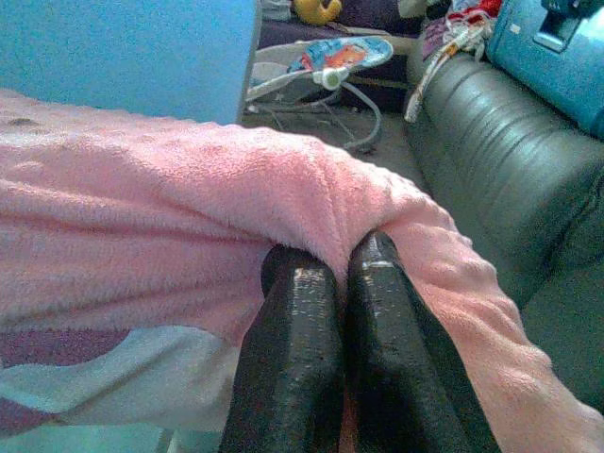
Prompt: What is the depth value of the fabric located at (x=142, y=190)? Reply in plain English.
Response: The estimated depth of the fabric located at (x=142, y=190) from the camera is 0.101 meters.

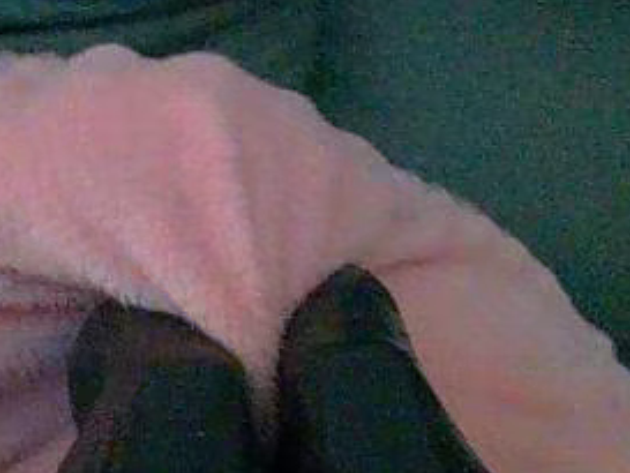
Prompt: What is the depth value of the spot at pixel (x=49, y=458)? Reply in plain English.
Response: The estimated depth of the spot at pixel (x=49, y=458) from the camera is 0.096 meters.

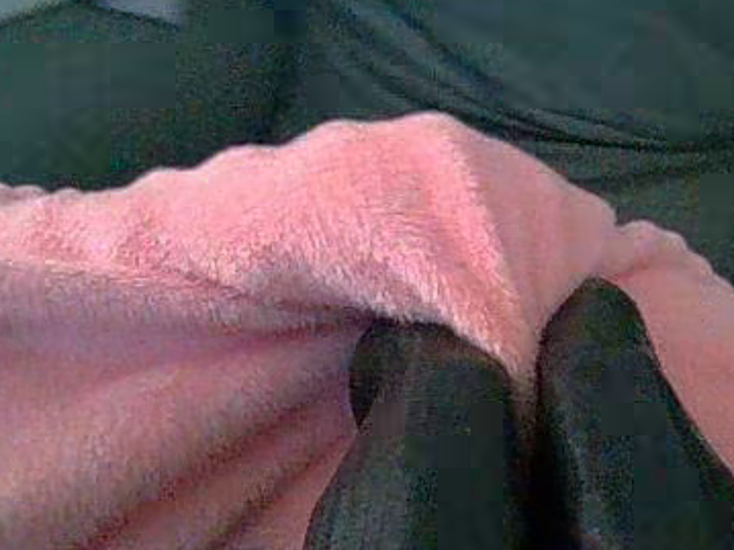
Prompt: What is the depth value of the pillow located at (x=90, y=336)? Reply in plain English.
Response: The estimated depth of the pillow located at (x=90, y=336) from the camera is 0.099 meters.

